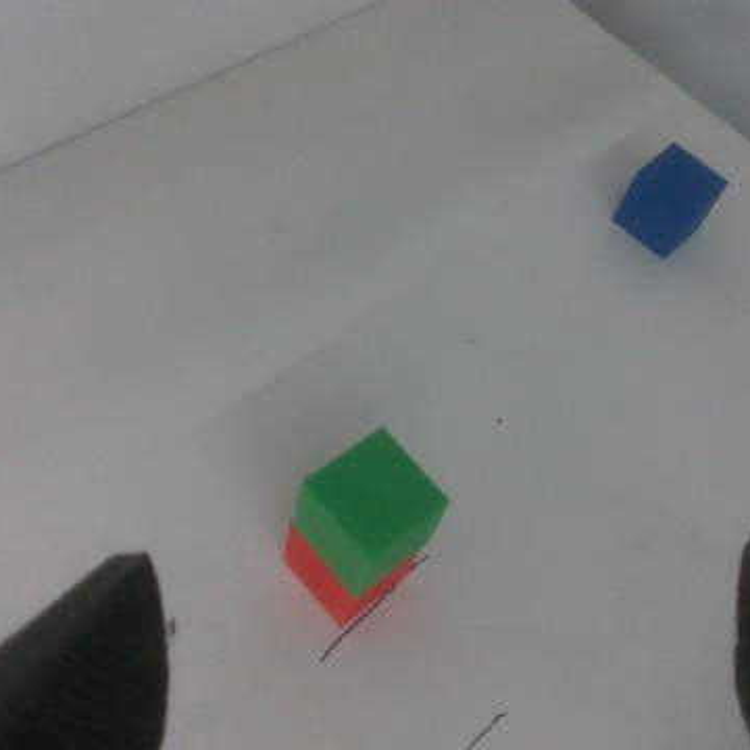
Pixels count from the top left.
[request] The green cube is how far from the camera? Tell me briefly.
[reply] 43.6cm, roughly.
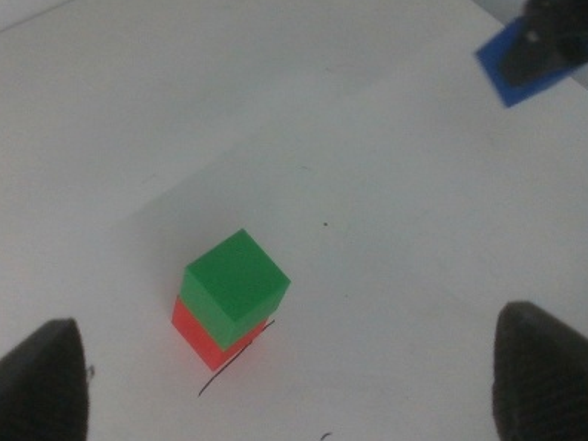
[request] The green cube is how far from the camera? Tell me briefly.
[reply] 43.8cm, roughly.
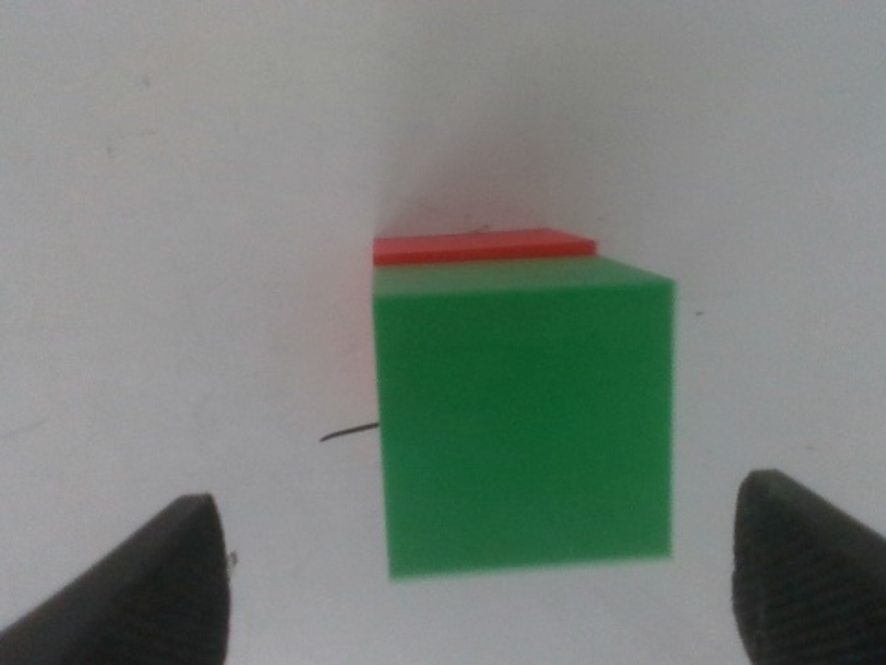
[request] The green cube is how far from the camera? Tell me briefly.
[reply] 13.9cm, roughly.
